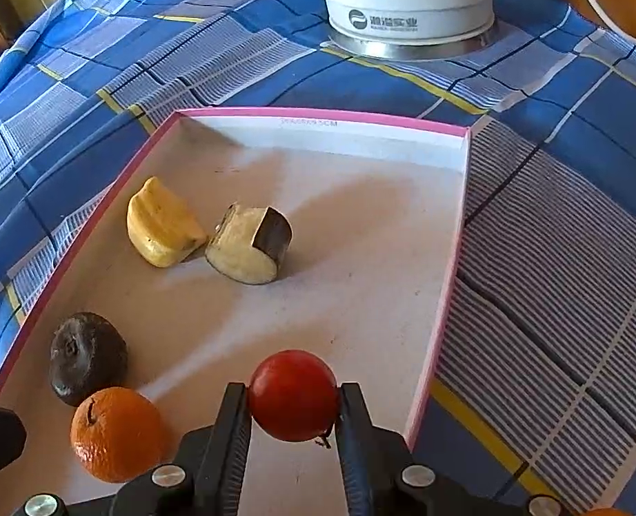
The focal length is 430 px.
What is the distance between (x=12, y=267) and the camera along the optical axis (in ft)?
0.81

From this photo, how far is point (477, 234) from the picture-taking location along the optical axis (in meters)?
0.20

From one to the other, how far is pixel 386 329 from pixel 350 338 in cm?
1.6

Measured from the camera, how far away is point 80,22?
60.2 cm

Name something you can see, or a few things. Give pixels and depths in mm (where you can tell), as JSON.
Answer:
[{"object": "pink-rimmed tray", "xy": [444, 275]}, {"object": "red fruit", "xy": [294, 404], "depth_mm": 106}]

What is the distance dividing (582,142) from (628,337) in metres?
0.13

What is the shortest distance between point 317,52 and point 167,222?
0.702ft

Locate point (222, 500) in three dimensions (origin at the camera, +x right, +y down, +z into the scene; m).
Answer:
(-0.018, 0.047, 0.071)

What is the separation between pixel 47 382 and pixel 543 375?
0.799 feet

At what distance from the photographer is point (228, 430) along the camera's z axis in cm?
9.2

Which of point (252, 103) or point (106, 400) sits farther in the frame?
point (252, 103)

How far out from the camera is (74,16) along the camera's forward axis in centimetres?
61.7

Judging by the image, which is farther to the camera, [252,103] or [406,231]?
[252,103]

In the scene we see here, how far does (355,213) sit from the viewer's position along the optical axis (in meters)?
0.22

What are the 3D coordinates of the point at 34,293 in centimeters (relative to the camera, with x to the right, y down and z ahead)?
(-18.4, 2.1, 23.1)

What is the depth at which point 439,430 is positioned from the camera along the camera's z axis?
0.495 feet

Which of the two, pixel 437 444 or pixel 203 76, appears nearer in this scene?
pixel 437 444

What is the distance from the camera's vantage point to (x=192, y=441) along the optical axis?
0.09 meters
